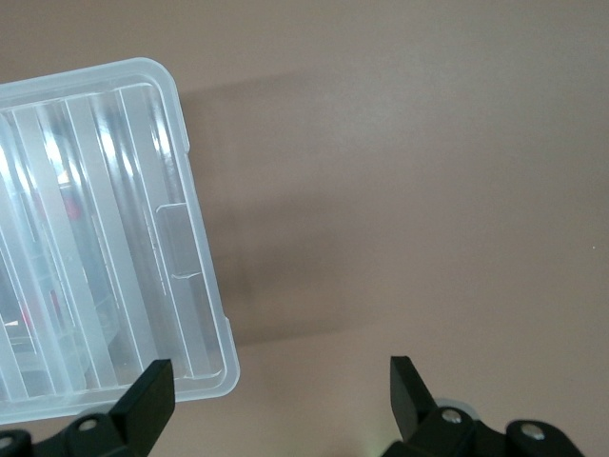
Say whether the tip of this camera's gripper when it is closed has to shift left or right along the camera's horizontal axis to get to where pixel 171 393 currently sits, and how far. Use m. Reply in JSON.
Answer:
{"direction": "left", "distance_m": 0.044}

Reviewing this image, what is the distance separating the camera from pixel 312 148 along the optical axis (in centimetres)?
56.5

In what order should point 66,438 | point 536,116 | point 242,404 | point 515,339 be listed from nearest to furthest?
point 66,438, point 536,116, point 515,339, point 242,404

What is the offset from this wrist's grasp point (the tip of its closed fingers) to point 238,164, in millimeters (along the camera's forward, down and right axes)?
(411, -162, -96)

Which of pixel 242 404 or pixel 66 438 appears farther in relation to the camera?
pixel 242 404

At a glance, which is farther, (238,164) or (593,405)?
(593,405)

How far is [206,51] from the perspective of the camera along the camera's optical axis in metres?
0.544

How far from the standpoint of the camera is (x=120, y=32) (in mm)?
543

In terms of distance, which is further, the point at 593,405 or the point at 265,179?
the point at 593,405

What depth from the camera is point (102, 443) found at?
0.096 m

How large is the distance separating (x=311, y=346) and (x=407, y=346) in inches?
6.43

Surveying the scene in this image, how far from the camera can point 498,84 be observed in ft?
1.758

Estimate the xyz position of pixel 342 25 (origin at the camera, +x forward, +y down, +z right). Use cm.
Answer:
(52.9, -29.6, 5.1)

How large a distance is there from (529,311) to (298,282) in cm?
38.5

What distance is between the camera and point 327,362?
636 mm

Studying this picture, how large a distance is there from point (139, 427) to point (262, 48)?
1.760ft

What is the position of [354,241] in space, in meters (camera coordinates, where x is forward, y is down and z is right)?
(0.591, 0.018, 0.076)

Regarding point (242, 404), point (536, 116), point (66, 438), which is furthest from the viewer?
point (242, 404)

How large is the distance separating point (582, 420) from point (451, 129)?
55.9 centimetres

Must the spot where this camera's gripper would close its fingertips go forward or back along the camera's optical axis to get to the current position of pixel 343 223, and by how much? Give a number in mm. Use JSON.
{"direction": "forward", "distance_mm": 422}

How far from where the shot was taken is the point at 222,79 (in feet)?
1.807

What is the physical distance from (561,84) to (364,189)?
322mm

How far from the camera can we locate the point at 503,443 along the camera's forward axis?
0.098 meters

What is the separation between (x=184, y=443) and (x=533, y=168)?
2.515ft

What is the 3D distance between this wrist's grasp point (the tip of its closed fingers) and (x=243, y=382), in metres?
0.540

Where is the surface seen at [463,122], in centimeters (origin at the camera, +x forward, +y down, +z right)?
(54.9, -16.1, 23.5)

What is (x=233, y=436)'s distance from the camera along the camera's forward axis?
0.673 metres
